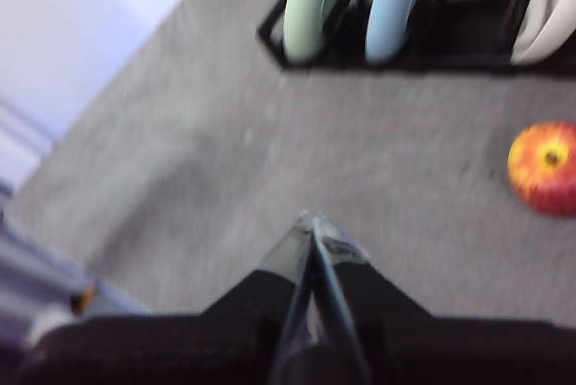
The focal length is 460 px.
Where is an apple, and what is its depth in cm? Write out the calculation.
Position in the image: (559, 162)
Edge pixels: (559, 121), (559, 214)
Span in the image = 214 − 121 = 93 px
True span ≈ 7.0 cm
Distance from the camera = focal length × true span / span in the image = 460 × 7.0 / 93 = 34.6 cm
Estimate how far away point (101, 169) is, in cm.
74.3
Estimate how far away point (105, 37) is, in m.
1.49
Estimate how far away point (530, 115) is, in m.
0.44
